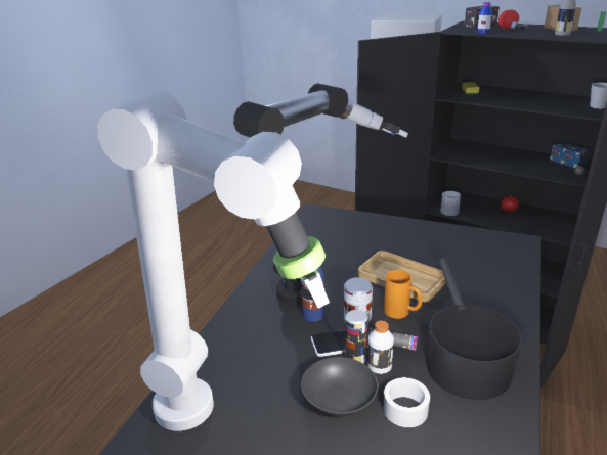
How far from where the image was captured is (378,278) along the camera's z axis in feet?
5.212

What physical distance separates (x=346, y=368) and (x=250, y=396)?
0.760 ft

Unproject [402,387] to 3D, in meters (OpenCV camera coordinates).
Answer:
(0.221, 0.355, 1.201)

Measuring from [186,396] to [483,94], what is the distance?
6.435 feet

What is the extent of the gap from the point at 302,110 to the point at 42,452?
1831mm

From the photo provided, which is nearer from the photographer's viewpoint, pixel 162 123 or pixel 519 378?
pixel 162 123

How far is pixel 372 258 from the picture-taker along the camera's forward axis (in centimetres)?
168.4

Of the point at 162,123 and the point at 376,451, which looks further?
the point at 376,451

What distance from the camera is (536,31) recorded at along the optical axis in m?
2.245

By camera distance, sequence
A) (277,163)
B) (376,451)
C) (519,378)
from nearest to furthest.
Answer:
(277,163), (376,451), (519,378)

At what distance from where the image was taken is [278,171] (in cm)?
77.8

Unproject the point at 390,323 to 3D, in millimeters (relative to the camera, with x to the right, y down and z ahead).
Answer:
(232, 257, 1441)

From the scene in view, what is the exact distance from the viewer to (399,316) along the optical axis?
1456 mm

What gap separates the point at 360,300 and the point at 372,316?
10.4 cm

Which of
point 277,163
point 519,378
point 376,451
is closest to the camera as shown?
point 277,163

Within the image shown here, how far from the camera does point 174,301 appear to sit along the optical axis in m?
1.017

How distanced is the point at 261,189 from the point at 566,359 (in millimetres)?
2343

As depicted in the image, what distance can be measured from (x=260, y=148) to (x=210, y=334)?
30.40 inches

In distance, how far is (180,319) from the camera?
1.047 m

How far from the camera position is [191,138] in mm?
817

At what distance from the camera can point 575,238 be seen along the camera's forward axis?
2002 millimetres

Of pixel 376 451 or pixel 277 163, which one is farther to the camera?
pixel 376 451

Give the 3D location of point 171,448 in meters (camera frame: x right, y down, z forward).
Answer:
(-0.274, 0.458, 1.110)
